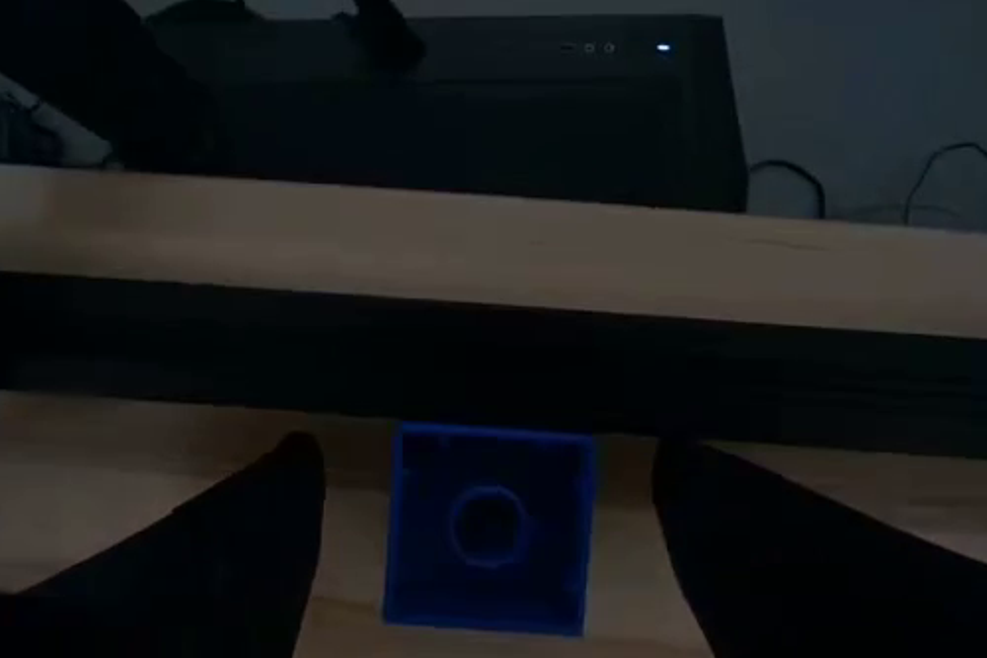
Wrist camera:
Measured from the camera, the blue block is 4 in away.
